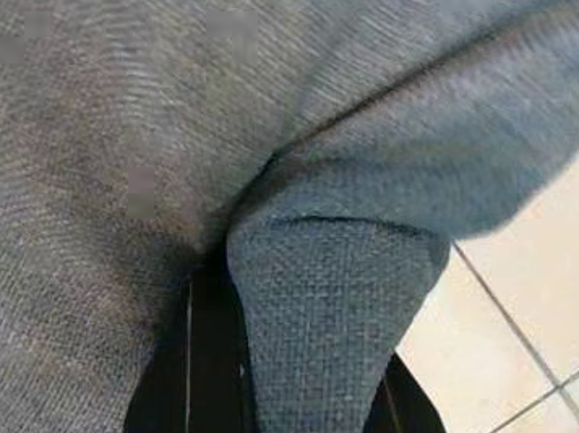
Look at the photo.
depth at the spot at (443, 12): 0.076 m
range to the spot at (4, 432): 0.093 m
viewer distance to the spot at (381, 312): 0.076 m
